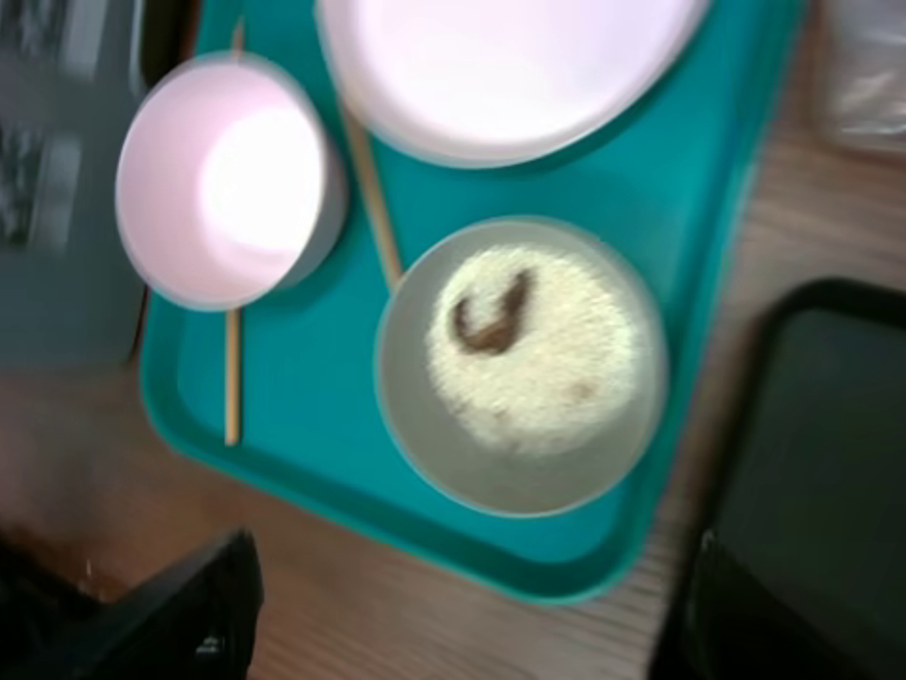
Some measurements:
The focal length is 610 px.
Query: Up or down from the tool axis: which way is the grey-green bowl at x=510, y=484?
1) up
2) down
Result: 2
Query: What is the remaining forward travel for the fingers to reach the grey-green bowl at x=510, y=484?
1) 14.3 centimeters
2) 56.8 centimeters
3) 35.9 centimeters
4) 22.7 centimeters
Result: 1
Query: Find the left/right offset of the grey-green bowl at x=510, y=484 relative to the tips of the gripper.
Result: 1.5 centimeters right.
